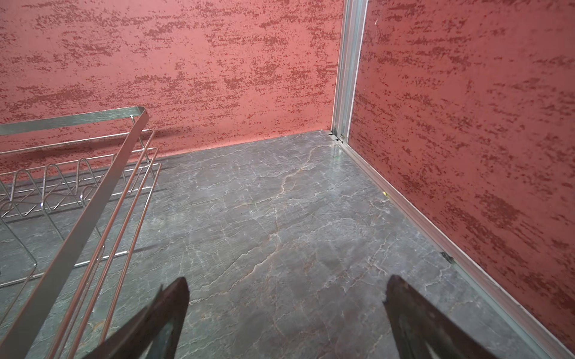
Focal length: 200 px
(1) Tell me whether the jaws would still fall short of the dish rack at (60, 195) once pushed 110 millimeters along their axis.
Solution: Yes
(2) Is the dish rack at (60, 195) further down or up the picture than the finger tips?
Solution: Up
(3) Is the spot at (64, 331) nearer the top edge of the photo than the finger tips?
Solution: No
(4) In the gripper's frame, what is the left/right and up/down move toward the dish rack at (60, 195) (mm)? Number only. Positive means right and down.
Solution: [-370, 87]
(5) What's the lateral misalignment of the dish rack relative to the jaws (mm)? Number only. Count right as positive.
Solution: -370
